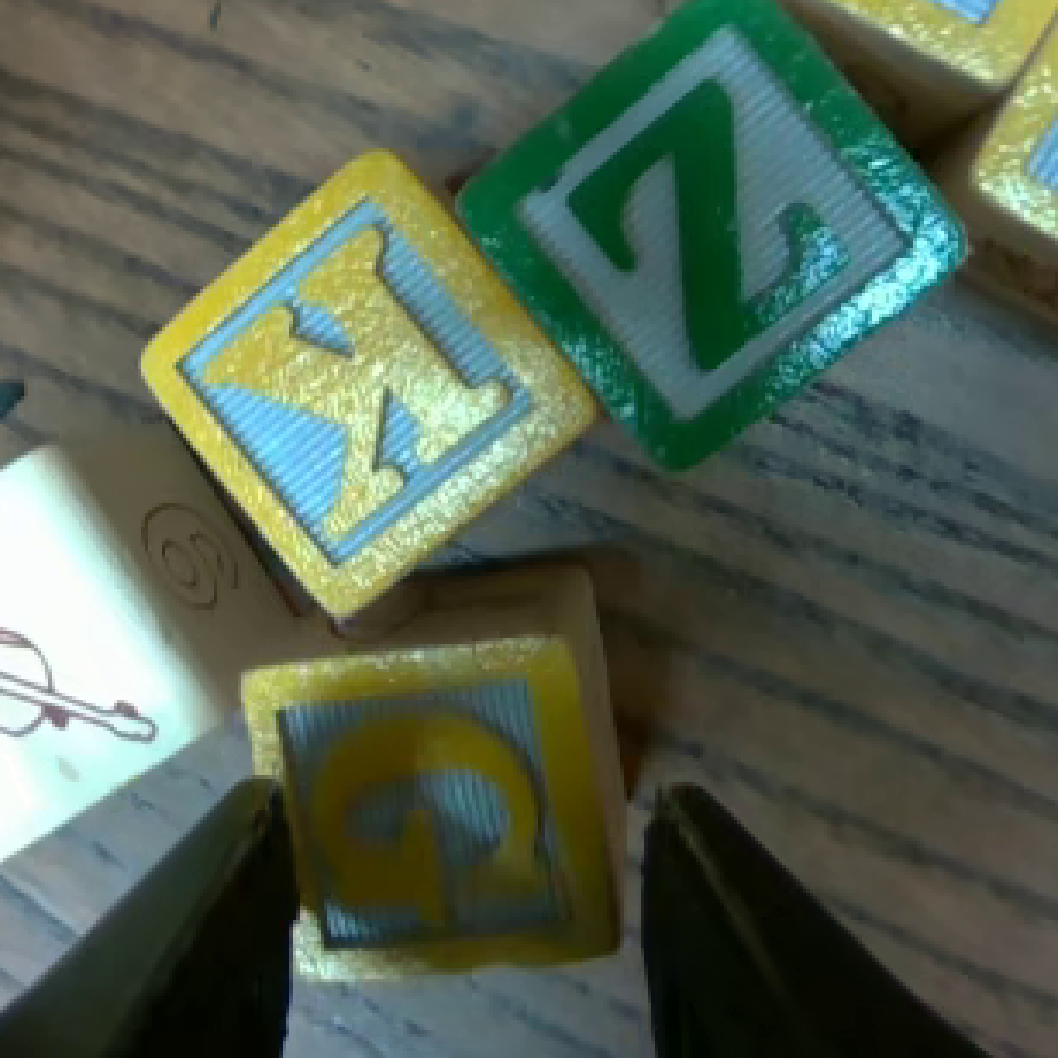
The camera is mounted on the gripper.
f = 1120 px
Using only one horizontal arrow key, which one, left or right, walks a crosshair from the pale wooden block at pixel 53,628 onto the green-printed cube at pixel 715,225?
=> right
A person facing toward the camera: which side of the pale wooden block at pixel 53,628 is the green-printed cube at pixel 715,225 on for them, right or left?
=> left
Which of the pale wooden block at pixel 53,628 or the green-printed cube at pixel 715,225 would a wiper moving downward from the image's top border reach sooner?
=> the green-printed cube
